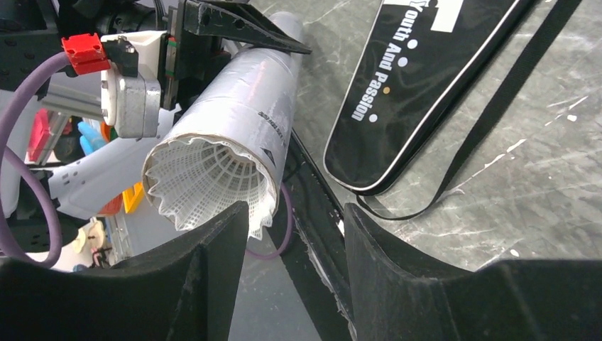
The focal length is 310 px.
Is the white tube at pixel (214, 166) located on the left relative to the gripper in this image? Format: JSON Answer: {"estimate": true}
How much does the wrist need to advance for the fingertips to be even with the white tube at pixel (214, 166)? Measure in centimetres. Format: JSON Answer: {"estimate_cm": 4.0}
